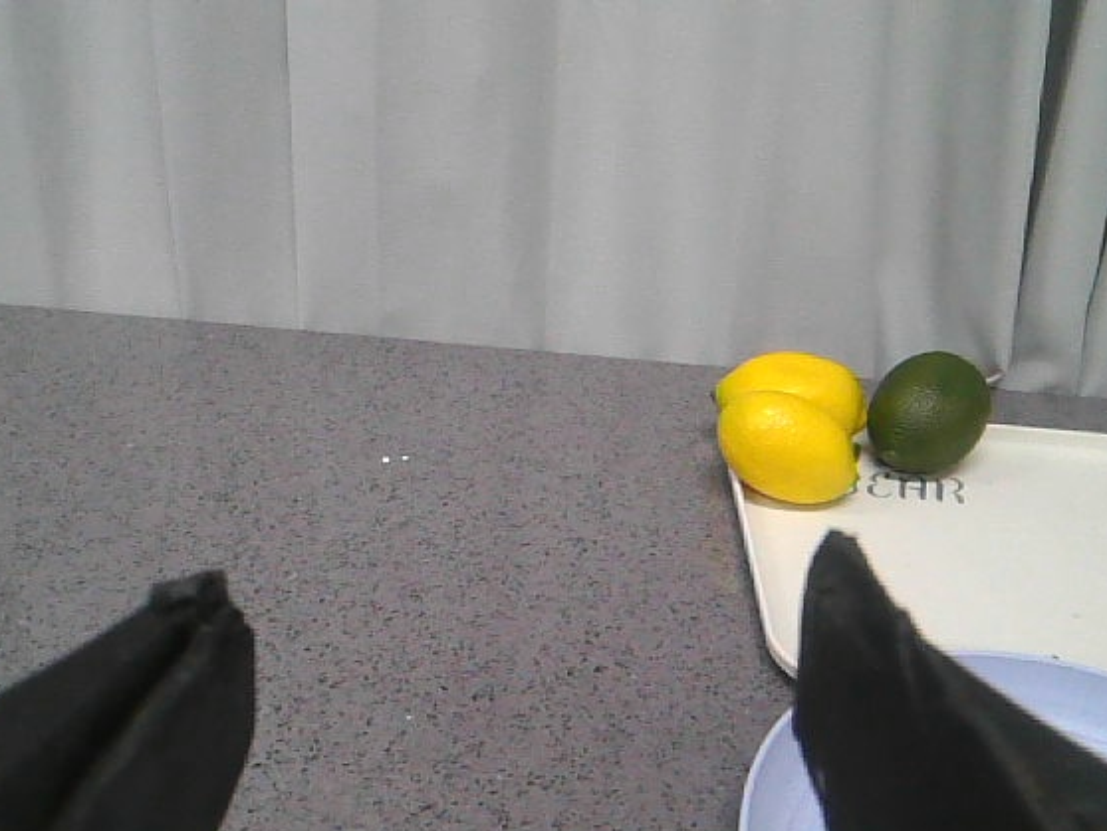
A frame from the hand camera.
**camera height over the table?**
around 29.4 cm

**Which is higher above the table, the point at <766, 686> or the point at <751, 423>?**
the point at <751, 423>

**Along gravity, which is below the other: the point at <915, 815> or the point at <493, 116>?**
the point at <493, 116>

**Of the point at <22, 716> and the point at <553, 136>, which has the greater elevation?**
the point at <22, 716>

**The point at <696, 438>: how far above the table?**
around 0.0 cm

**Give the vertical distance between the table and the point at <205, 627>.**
around 23.3 cm

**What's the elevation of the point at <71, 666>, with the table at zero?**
around 23.7 cm

